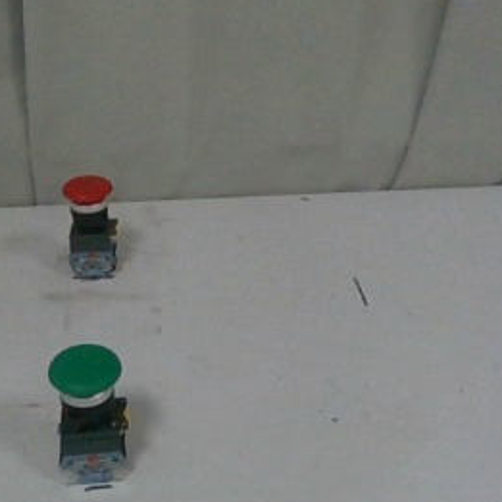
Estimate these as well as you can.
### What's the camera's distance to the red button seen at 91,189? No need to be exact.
58cm

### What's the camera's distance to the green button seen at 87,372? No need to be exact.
40cm

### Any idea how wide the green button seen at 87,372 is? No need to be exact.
4cm

